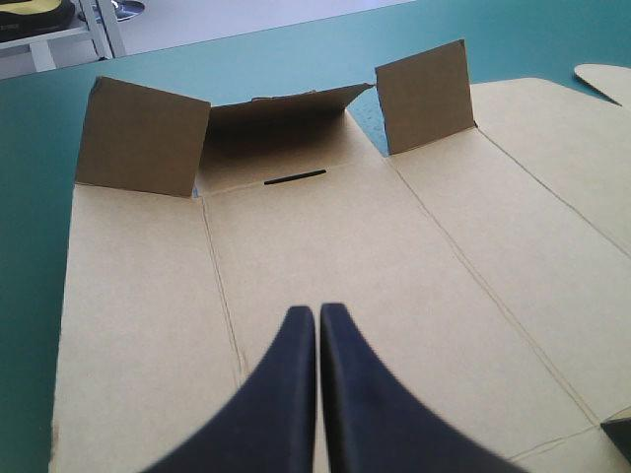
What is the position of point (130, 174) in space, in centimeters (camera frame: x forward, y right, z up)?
(41.2, -15.2, 3.1)

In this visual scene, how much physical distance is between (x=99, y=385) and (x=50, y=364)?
0.133ft

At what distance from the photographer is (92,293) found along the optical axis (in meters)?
0.347

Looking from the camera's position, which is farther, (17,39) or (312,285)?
(17,39)

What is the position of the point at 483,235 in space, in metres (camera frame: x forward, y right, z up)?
(0.384, 0.135, -0.018)

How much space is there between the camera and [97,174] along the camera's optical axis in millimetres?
404

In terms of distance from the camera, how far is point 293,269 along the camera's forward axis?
0.362m

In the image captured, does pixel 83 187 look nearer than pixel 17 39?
Yes

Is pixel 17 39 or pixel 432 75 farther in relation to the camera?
pixel 17 39

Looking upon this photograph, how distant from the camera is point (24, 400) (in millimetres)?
290

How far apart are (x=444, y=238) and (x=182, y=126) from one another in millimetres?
232

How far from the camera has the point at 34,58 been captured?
266.4 cm

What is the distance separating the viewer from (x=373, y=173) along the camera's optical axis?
0.455 meters

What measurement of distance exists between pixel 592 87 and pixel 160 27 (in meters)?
3.186

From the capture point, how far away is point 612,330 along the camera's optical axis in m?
0.312

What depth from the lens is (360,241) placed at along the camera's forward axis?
383 mm

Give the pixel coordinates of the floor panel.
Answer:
(315,313)

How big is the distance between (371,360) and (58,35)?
3.358 m
